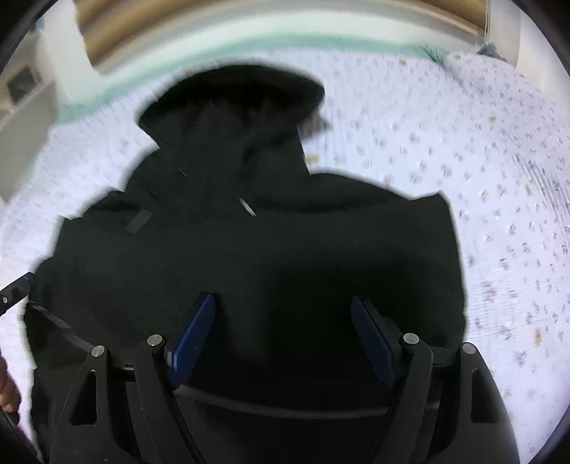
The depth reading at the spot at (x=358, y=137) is 25 centimetres.
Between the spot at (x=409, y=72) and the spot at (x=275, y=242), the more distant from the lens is the spot at (x=409, y=72).
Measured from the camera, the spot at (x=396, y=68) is 35 centimetres away.
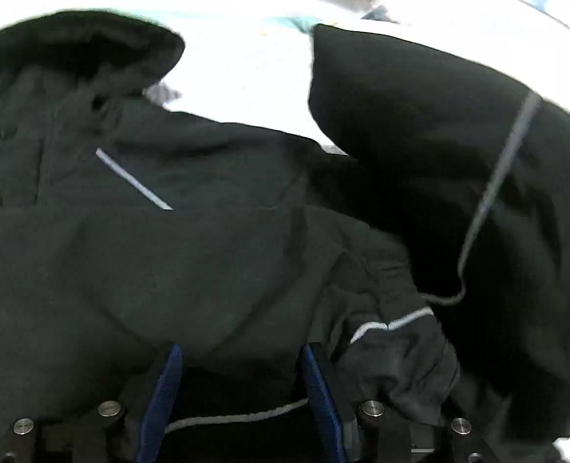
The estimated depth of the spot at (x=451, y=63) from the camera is 12 centimetres.
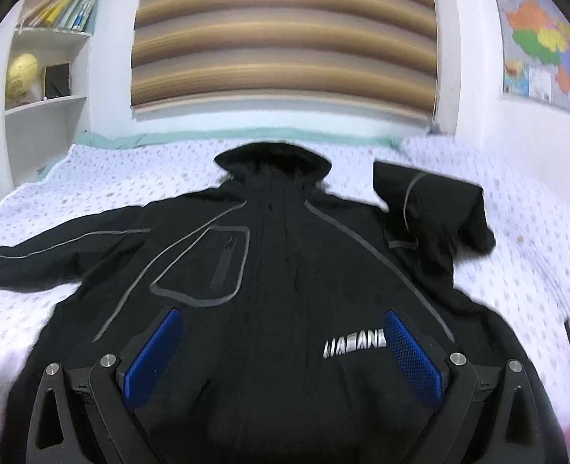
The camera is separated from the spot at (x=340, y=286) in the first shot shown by 14 centimetres.
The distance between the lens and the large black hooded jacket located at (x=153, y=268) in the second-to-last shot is 11 centimetres.
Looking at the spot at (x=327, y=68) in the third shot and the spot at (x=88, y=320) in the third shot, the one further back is the spot at (x=327, y=68) in the third shot.
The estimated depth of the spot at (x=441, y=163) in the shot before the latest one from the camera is 13 centimetres.
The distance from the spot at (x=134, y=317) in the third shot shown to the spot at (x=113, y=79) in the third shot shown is 115 centimetres.
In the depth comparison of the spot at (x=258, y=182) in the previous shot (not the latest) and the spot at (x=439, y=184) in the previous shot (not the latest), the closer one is the spot at (x=439, y=184) in the previous shot (not the latest).
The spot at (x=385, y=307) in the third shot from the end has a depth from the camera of 12 centimetres.
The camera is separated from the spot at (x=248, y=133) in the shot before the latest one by 20 centimetres.
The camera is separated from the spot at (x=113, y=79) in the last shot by 72 centimetres.
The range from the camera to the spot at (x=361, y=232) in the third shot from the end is 15 centimetres.
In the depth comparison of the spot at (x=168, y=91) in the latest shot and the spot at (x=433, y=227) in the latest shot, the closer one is the spot at (x=433, y=227) in the latest shot.
